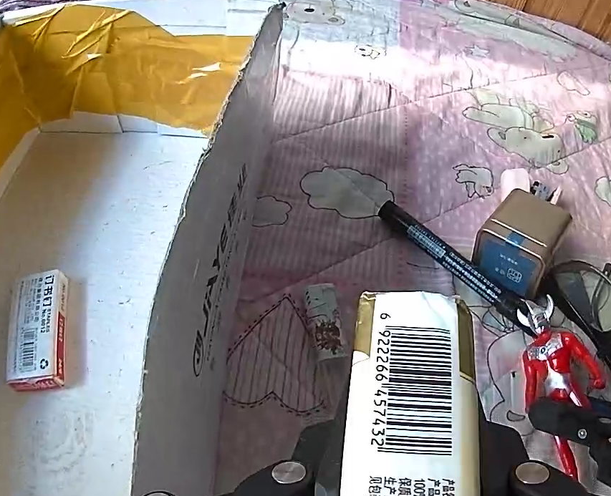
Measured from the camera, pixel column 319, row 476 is 3 in away.
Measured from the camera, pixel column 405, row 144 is 14 in away.
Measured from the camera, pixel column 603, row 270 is 11 in away.
